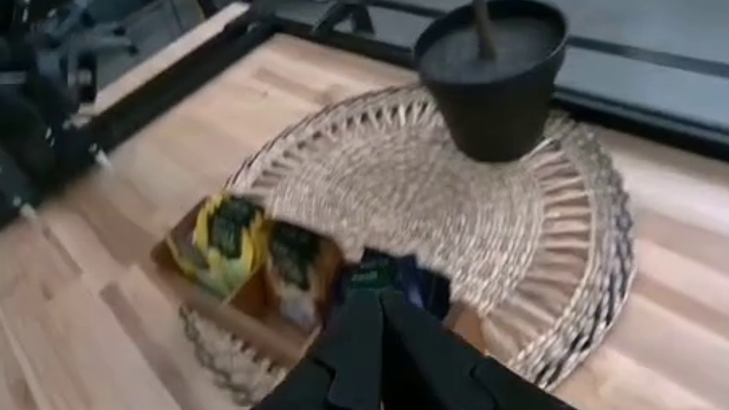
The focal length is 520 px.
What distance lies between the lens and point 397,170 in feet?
1.603

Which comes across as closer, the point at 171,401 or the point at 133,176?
the point at 171,401

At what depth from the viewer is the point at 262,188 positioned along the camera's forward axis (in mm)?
521

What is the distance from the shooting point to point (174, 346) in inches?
16.35

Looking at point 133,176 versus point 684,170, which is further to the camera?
point 133,176

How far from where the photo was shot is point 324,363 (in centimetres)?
7.0

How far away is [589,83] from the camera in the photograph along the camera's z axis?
184.8 centimetres

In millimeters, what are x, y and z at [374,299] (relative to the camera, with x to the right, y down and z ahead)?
(2, 18, 99)

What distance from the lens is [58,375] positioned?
1.390 ft

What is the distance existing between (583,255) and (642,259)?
0.123ft

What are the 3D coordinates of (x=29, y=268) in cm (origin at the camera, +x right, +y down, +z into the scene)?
(-36.0, 6.9, 53.6)

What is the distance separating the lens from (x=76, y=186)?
0.623 metres

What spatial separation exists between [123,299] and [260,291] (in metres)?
0.172

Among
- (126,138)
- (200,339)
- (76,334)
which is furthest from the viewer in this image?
(126,138)

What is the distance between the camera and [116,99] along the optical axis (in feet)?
2.426

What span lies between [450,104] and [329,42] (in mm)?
322

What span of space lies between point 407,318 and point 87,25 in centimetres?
379.3

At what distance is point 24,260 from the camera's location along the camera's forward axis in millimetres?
547

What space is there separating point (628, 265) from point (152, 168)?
50.5 centimetres

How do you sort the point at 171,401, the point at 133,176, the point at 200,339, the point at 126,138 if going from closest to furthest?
the point at 171,401 < the point at 200,339 < the point at 133,176 < the point at 126,138

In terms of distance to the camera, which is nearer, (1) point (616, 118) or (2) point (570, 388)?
(2) point (570, 388)

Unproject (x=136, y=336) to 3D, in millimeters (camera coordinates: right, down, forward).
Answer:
(-196, 113, 433)
